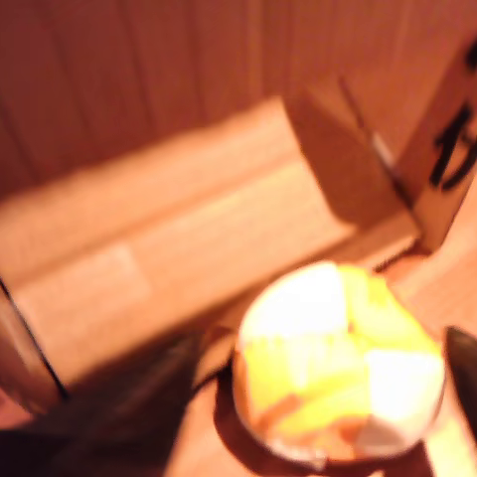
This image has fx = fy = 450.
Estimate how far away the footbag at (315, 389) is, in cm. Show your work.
True size ≈ 4.9 cm
Endpoints: (259, 439), (404, 310)
Size in pixels = √((404 − 259)² + (439 − 310)²) = 194 px
Depth = focal length × true size / size in pixels = 450 × 4.9 / 194 = 11.4 cm
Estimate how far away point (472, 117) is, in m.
0.142
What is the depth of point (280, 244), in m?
0.162
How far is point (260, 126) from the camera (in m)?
0.164
